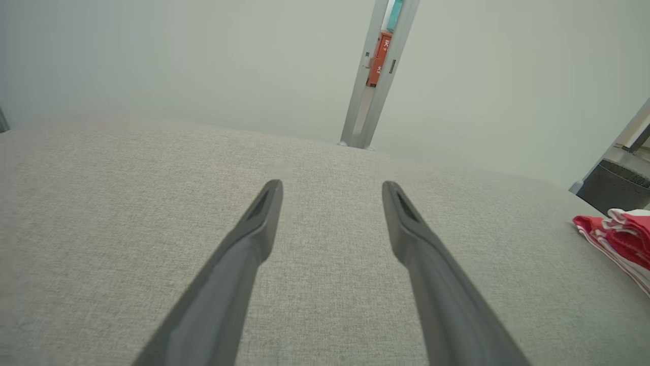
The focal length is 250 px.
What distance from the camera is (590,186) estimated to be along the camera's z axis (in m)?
0.954

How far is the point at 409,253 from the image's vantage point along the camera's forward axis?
0.256 feet

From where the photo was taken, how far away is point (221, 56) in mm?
616

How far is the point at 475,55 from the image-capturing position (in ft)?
2.154

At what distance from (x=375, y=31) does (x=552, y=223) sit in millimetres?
550

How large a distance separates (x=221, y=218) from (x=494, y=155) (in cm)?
92.3

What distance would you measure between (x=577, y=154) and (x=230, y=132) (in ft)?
3.883

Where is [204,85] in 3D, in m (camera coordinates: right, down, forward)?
(-0.321, -0.239, 0.653)

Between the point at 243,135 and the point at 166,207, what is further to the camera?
the point at 243,135

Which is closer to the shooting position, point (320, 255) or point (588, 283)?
point (320, 255)

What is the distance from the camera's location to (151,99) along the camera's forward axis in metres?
0.662

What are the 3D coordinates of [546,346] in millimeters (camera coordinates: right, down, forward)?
(196, 152, 205)

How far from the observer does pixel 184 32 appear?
58.1 cm

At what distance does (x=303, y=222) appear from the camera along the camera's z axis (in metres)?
0.262

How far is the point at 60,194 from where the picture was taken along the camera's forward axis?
9.04 inches

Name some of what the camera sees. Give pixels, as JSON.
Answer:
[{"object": "garment", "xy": [617, 233]}]

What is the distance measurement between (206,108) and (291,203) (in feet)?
1.789

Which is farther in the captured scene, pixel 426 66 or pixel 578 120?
pixel 578 120
